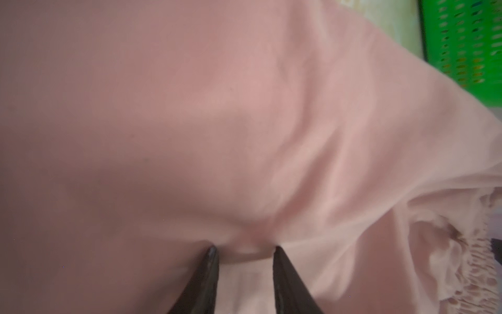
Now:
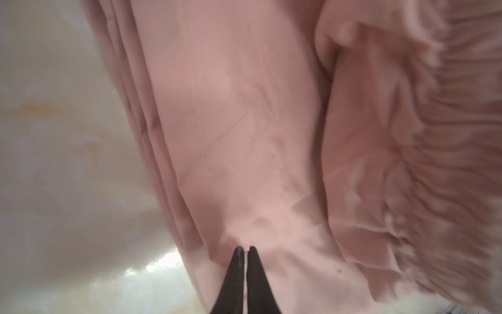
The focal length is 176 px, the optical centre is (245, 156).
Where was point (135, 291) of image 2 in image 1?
out of view
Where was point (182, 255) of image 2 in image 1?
out of view
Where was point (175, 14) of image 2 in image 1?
out of view
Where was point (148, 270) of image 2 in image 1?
out of view
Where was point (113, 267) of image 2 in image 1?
out of view
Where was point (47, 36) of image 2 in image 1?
out of view
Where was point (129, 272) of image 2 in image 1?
out of view
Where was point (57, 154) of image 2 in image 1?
out of view
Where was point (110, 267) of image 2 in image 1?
out of view
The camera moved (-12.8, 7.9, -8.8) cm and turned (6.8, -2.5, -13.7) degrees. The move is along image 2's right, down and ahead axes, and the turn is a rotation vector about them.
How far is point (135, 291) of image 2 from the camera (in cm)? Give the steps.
Same point in image 1: out of view, so can't triangulate
Estimated depth ~ 10.6 cm
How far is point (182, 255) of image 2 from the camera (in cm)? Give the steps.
Same point in image 1: out of view, so can't triangulate
Estimated depth ~ 11.7 cm
